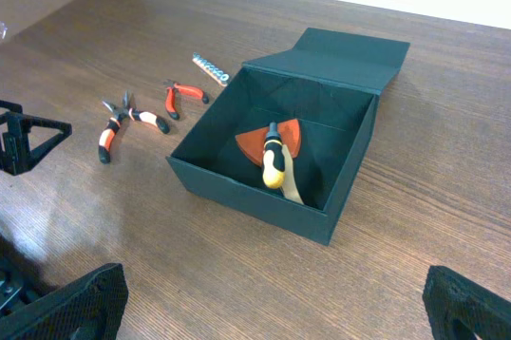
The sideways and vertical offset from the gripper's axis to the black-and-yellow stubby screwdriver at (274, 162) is 0.3 cm to the left and 7.9 cm down.
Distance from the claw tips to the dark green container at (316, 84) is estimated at 35.3 cm.
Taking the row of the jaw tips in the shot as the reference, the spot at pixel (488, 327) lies below it.
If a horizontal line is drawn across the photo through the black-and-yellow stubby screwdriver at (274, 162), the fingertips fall below it.
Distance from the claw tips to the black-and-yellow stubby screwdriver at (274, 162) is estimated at 28.4 cm.
